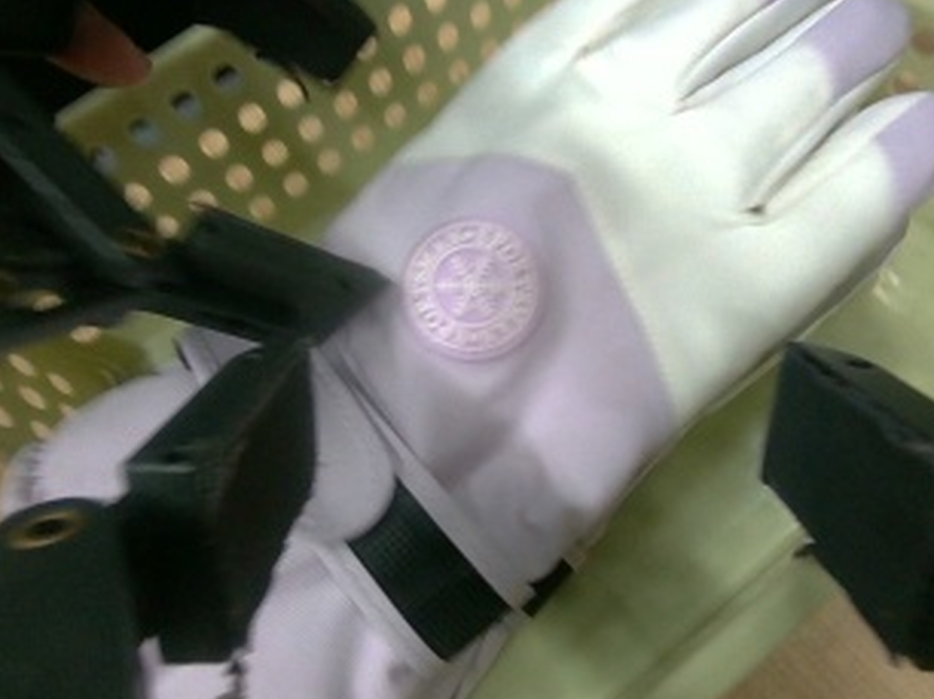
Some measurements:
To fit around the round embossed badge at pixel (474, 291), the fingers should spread 27 mm.
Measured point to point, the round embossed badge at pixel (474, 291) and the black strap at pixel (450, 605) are 60 mm apart.
